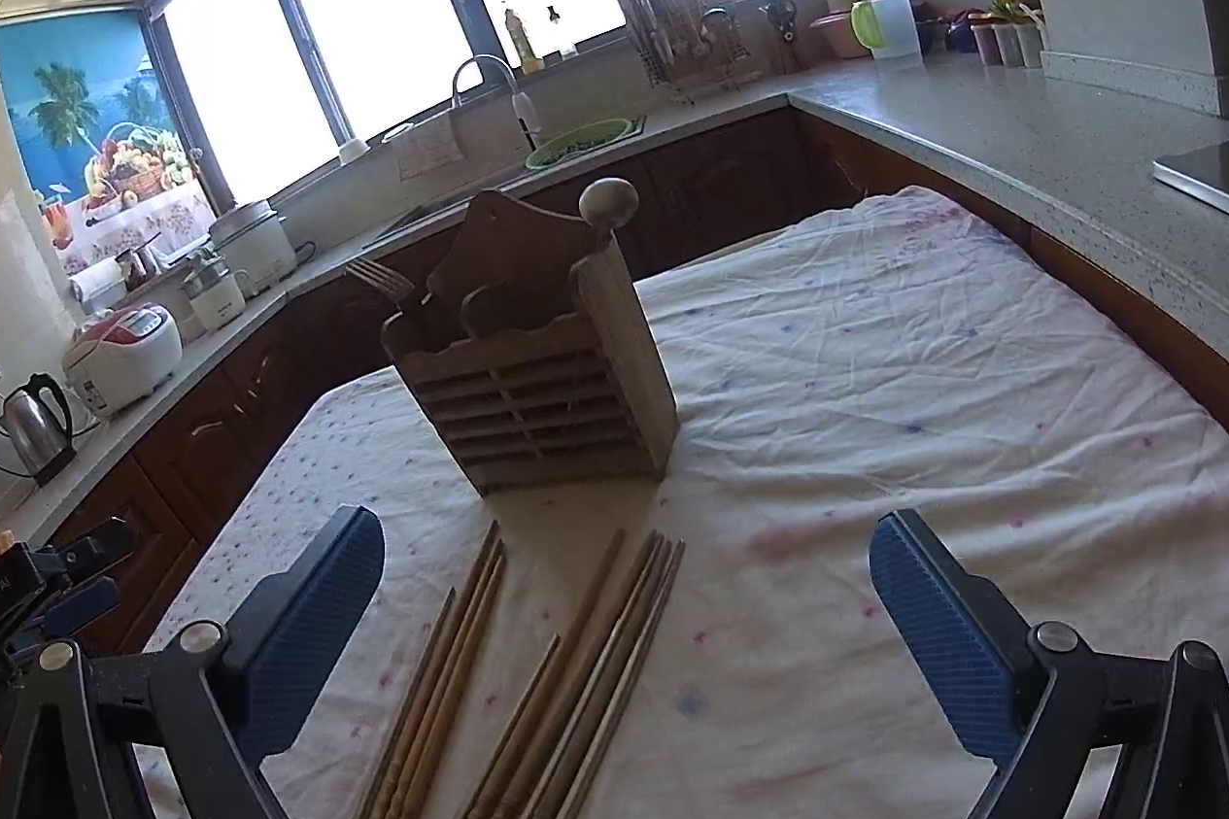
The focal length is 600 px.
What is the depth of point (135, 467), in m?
0.889
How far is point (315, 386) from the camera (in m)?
1.539
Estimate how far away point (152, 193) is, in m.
1.723
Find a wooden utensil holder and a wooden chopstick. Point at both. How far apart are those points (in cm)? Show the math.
Wooden utensil holder: pixel (531, 362), depth ≈ 33.3 cm
Wooden chopstick: pixel (645, 639), depth ≈ 25.0 cm
Difference across the image ≈ 13.9 cm
Depth difference = 33.3 - 25.0 = 8.3 cm
Distance = √(difference across the image² + depth difference²) = √(13.9² + 8.3²) = 16.2 cm
